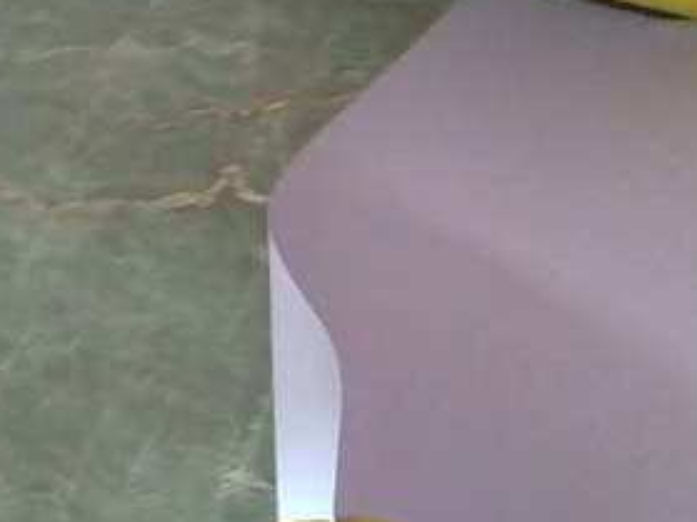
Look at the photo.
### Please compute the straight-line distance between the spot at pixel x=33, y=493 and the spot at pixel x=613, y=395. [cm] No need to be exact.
9 cm.

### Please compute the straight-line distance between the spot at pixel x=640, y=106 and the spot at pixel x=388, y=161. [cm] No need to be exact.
4 cm.

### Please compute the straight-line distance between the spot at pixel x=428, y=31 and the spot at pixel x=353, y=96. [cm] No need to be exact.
2 cm.

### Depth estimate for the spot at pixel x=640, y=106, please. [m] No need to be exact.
0.15 m.

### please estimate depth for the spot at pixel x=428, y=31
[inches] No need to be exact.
7 in.

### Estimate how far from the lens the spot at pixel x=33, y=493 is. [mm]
160 mm.

